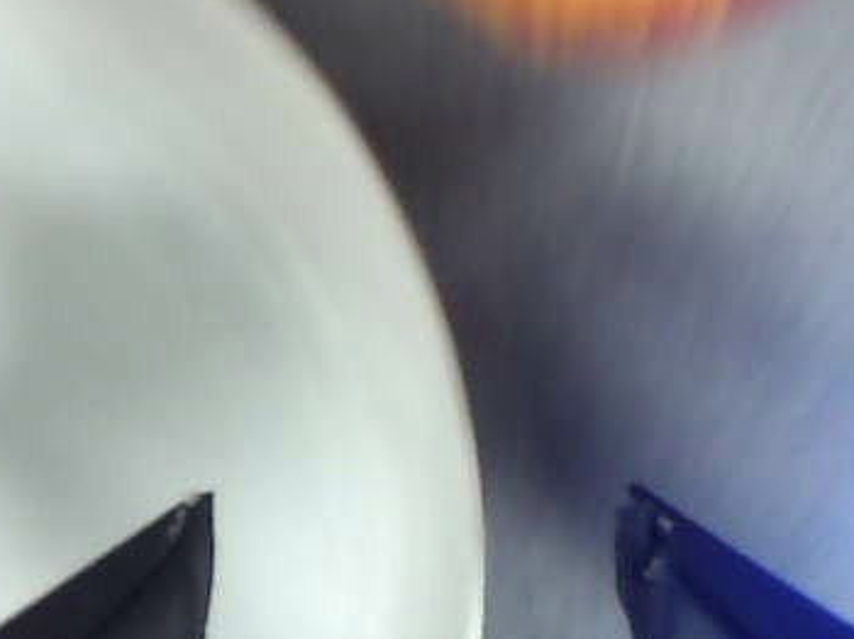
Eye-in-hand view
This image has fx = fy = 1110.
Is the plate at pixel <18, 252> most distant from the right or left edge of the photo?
right
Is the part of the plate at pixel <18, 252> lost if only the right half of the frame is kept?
yes
